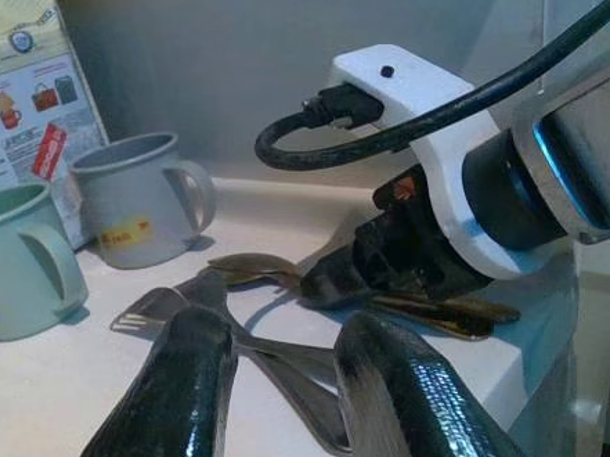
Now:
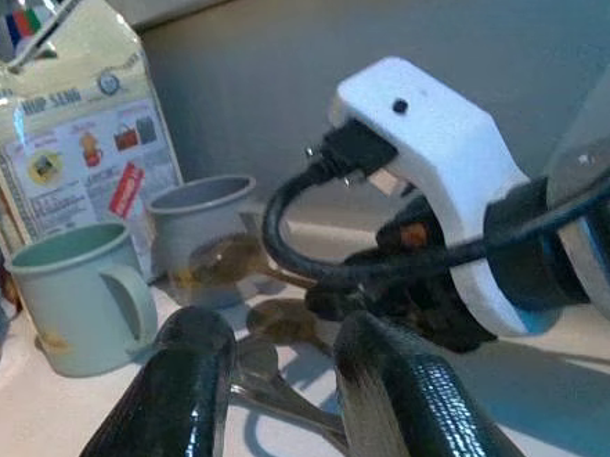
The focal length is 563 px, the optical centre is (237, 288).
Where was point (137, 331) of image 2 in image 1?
[61, 291]
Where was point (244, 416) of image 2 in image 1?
hidden
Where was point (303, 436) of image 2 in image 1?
hidden
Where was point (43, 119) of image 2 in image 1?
out of view
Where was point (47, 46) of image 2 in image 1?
out of view
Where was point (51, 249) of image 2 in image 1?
out of view
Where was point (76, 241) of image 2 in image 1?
out of view
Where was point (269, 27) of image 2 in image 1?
out of view
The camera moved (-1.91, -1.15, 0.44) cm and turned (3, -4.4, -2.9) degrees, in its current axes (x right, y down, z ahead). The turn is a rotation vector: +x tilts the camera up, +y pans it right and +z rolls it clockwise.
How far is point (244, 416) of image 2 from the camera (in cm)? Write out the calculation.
Match in image 1: hidden, so can't triangulate
Depth ≈ 28.2 cm
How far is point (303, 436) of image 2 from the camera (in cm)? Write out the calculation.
Match in image 1: hidden, so can't triangulate
Depth ≈ 25.8 cm
